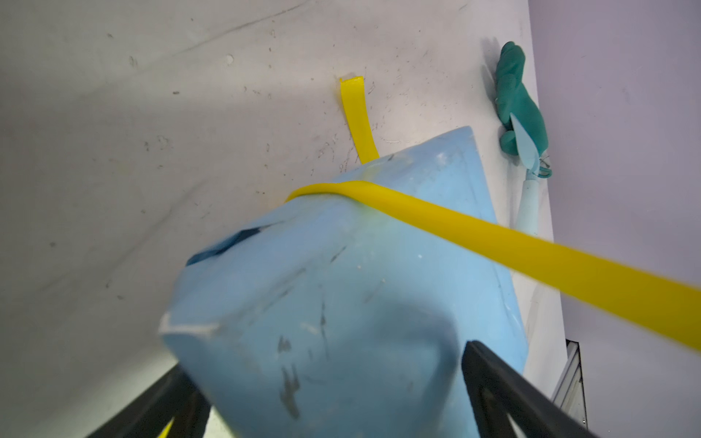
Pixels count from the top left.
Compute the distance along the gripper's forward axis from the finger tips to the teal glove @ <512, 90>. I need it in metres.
About 0.273m
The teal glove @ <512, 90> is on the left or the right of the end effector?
Right
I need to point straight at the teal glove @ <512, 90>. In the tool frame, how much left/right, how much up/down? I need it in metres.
Right 0.207m; up 0.081m
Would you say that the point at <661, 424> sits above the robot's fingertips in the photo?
No
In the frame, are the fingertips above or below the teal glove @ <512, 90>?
Below
